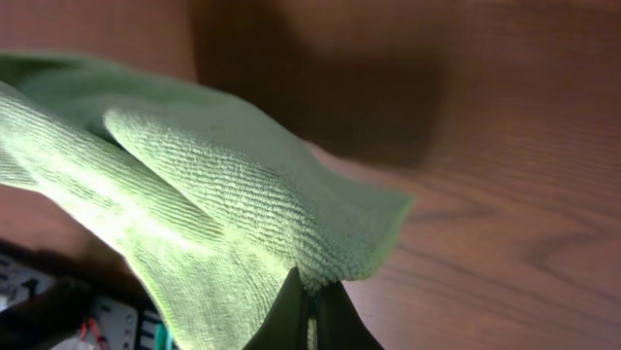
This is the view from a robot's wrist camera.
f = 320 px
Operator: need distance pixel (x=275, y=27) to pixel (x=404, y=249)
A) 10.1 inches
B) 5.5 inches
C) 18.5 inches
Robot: A
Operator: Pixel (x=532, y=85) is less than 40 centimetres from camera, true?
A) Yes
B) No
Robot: A
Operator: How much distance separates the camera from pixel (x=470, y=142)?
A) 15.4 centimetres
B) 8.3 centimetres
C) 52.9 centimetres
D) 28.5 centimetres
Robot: D
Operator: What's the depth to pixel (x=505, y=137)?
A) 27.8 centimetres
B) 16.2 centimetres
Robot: A
